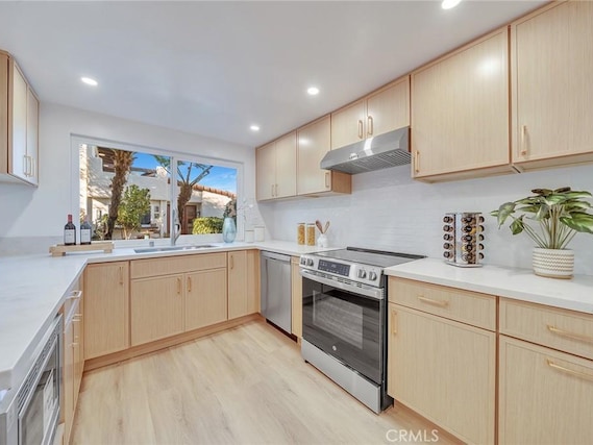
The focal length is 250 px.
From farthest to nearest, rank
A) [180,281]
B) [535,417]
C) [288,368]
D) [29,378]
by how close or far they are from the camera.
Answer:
[180,281], [288,368], [535,417], [29,378]

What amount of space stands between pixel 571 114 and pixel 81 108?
11.9ft

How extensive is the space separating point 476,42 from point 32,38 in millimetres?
2588

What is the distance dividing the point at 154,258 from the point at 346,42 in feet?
7.55

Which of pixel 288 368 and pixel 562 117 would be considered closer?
pixel 562 117

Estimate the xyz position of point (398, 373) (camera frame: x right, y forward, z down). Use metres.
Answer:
(0.63, 1.50, 0.93)

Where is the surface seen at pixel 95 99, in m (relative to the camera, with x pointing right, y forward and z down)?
(-1.74, 2.26, -1.07)

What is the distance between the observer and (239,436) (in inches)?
56.8

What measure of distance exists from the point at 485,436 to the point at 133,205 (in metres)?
3.39

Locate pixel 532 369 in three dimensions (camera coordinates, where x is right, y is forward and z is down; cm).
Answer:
(100, 102, 62)

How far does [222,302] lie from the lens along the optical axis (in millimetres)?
2708

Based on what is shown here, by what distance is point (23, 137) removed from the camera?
6.27 feet

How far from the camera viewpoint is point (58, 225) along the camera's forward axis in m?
2.38

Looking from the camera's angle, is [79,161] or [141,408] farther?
[79,161]

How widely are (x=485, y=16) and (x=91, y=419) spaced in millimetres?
3212

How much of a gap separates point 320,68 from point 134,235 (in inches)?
100

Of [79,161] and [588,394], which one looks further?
[79,161]

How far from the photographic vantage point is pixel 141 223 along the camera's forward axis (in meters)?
2.88

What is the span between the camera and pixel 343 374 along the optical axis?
70.0 inches

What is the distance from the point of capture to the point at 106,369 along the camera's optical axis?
2108 mm

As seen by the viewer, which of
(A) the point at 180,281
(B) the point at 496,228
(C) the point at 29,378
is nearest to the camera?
(C) the point at 29,378

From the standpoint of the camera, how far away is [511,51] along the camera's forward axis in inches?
51.2

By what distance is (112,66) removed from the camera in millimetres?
1770
